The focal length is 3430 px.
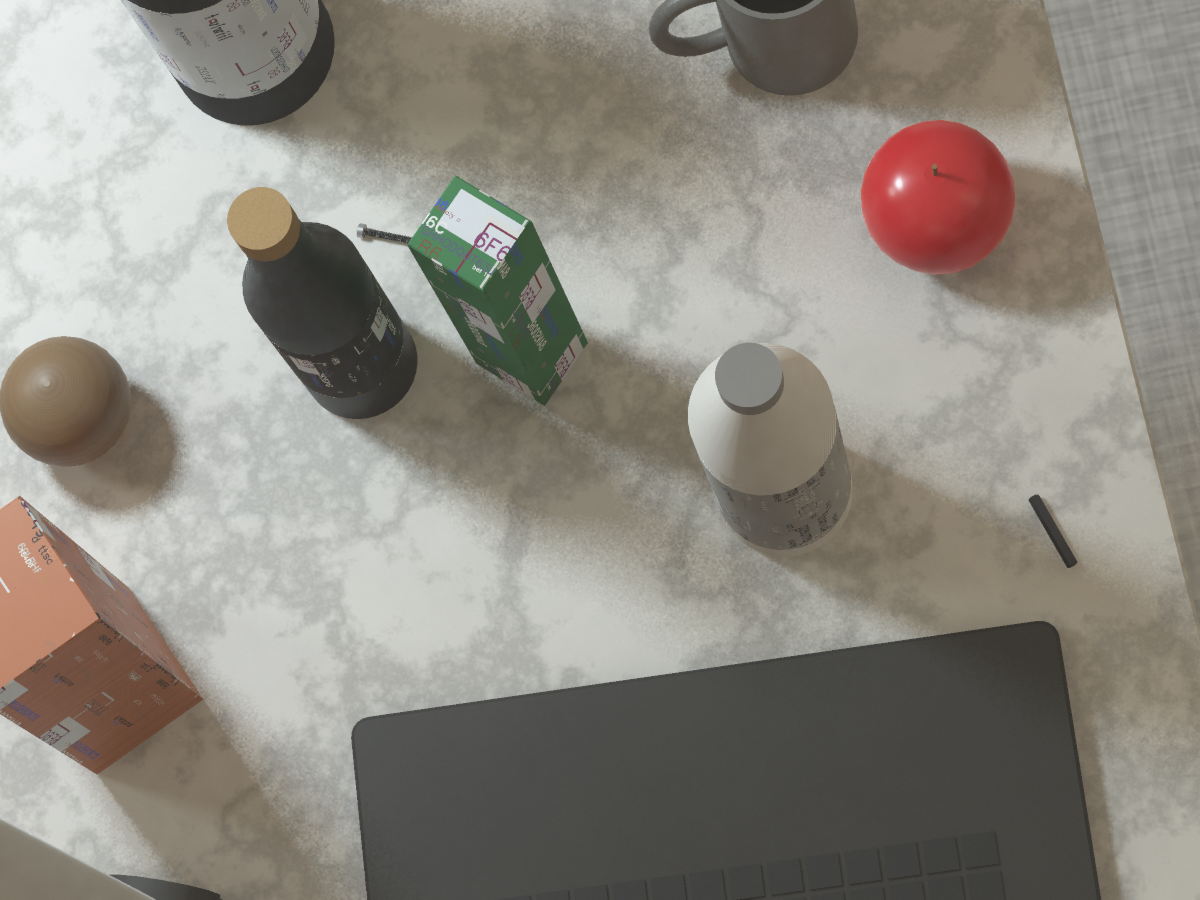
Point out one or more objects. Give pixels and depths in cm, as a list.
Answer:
- mug [770, 40]: 170.7 cm

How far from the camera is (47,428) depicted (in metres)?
1.722

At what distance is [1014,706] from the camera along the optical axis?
166.8 cm

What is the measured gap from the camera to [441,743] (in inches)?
66.97

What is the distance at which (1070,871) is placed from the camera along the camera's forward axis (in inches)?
64.73

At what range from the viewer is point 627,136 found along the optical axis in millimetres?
1785

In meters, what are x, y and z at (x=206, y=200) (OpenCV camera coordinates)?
(-0.207, -0.132, 1.807)

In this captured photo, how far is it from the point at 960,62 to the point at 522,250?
0.310 metres

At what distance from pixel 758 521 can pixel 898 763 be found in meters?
0.138

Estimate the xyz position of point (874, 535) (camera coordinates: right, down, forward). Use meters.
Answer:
(0.137, 0.043, 1.712)

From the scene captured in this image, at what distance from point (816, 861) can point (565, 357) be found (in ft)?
0.936

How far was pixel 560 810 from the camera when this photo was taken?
1.684 meters

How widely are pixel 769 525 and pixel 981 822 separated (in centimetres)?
17.6

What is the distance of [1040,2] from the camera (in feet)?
5.821

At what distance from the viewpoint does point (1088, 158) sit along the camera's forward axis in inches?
105.63
